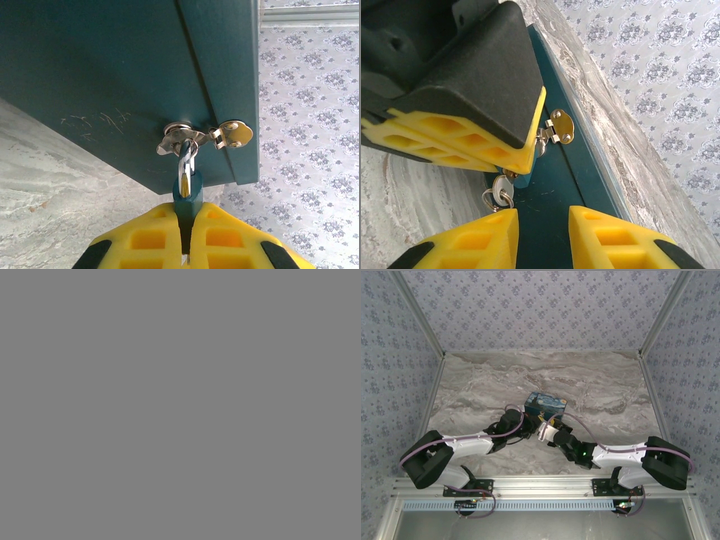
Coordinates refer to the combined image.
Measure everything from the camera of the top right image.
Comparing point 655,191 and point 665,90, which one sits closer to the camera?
point 655,191

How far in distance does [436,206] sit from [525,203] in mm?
84

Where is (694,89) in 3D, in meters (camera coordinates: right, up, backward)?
(0.349, 0.105, -0.496)

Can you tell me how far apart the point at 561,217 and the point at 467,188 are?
10.6 centimetres

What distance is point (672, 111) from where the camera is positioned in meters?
0.533

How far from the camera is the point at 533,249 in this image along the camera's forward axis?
12.9 cm

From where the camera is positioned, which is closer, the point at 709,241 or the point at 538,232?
the point at 538,232

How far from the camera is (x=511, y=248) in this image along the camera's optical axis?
0.078 metres

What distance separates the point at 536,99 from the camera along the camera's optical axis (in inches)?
3.42

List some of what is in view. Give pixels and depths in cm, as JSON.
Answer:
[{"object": "small silver key", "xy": [504, 185], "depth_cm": 10.1}, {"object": "padlock", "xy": [524, 179], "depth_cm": 10.9}]

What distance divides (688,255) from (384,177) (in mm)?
186

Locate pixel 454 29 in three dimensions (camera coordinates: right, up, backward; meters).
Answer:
(-0.024, 0.029, -0.060)

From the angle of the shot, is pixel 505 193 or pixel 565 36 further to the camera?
pixel 565 36

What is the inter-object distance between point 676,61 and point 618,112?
177mm

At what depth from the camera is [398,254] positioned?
0.478 feet

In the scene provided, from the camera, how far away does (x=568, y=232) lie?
123 millimetres

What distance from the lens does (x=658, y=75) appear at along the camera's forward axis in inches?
20.75

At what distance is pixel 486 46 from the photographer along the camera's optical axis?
0.061 m
